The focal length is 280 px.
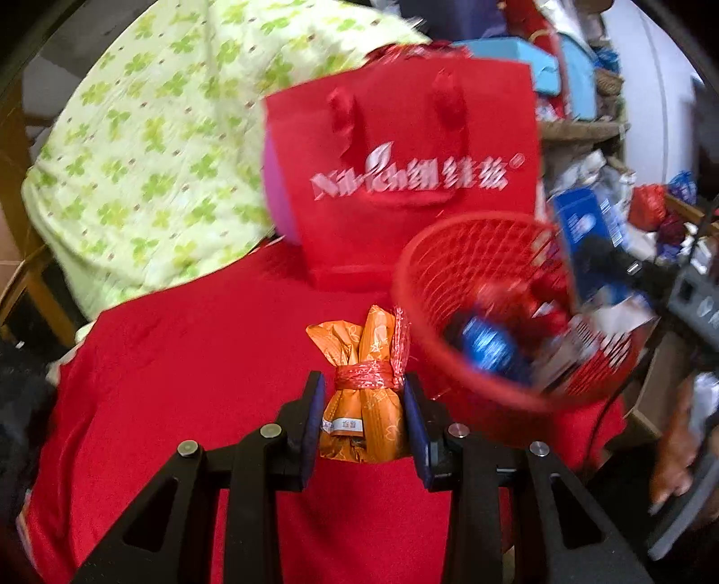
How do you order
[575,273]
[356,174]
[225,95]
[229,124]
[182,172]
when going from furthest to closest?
[182,172] > [229,124] > [225,95] > [356,174] > [575,273]

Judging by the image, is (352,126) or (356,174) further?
(356,174)

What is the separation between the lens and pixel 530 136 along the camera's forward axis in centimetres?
23.1

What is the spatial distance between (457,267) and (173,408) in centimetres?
47.3

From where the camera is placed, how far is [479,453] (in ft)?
0.21

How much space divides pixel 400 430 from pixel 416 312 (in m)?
0.11

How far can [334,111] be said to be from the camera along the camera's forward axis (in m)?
0.26

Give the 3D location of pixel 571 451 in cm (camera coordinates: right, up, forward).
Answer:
(22.2, -14.9, 19.3)

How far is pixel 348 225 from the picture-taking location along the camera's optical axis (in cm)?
38.2

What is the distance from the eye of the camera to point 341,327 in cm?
12.8

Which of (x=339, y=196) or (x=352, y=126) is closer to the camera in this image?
(x=352, y=126)

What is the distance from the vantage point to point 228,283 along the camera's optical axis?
607 millimetres

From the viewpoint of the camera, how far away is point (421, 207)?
0.34 m

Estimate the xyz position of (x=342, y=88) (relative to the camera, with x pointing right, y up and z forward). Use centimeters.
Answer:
(-2.0, 26.2, 25.0)

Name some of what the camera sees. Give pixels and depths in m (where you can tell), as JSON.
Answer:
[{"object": "red mesh basket", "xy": [454, 265]}, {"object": "red cloth", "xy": [189, 360], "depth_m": 0.433}, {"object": "green clover-print quilt", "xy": [148, 148], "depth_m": 0.625}, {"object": "red paper gift bag", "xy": [405, 180], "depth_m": 0.321}, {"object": "blue packet", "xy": [488, 348], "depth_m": 0.189}]

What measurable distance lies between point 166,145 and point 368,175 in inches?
33.58

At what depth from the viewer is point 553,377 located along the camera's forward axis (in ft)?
0.64

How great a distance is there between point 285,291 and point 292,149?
10.35 inches
